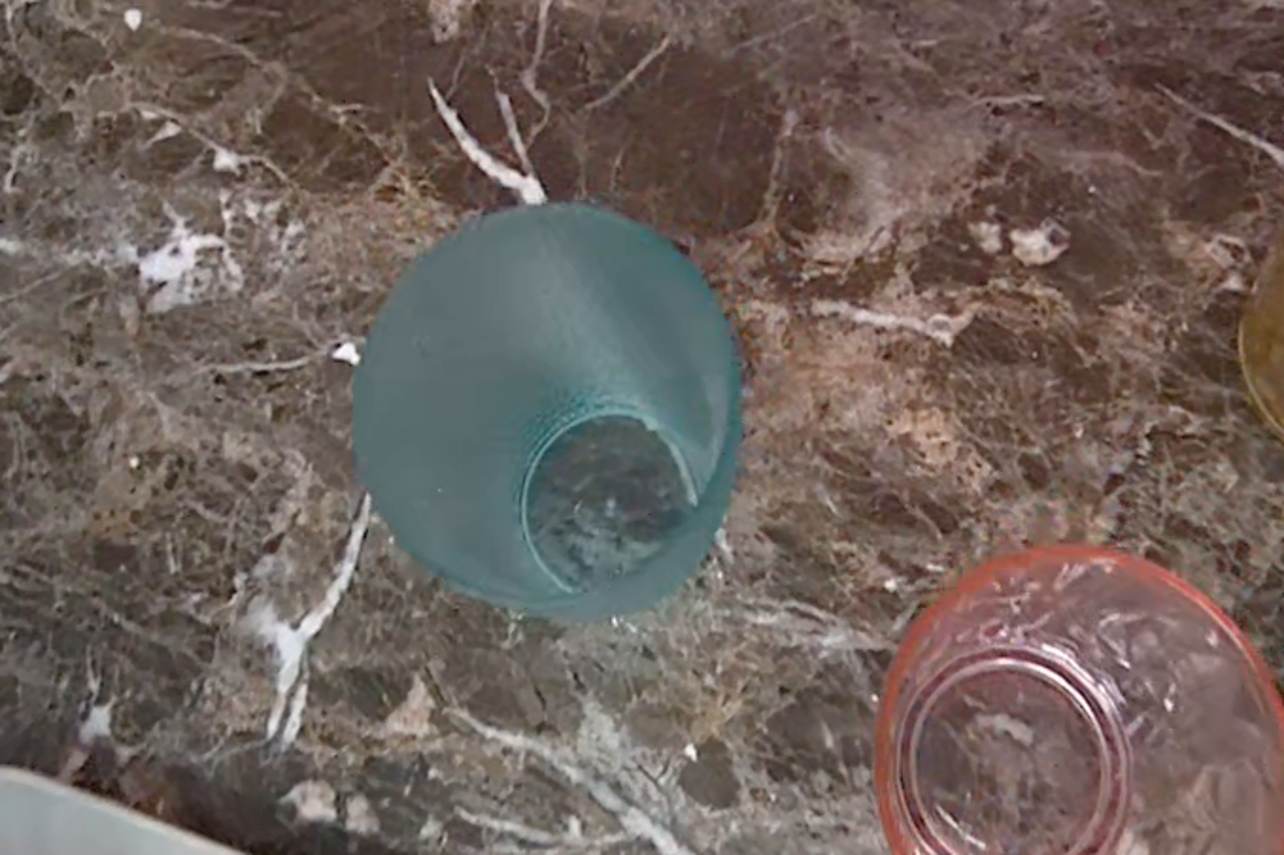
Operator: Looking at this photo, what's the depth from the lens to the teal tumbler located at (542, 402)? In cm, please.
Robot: Relative to the camera, the teal tumbler located at (542, 402) sits at a depth of 25.8 centimetres.
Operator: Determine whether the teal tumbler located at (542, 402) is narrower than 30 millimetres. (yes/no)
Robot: No
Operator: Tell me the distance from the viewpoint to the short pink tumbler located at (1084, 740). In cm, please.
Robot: The short pink tumbler located at (1084, 740) is at a depth of 34.1 centimetres.
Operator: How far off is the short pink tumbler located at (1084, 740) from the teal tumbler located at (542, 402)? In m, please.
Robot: A straight line from the teal tumbler located at (542, 402) to the short pink tumbler located at (1084, 740) would be 0.180 metres long.
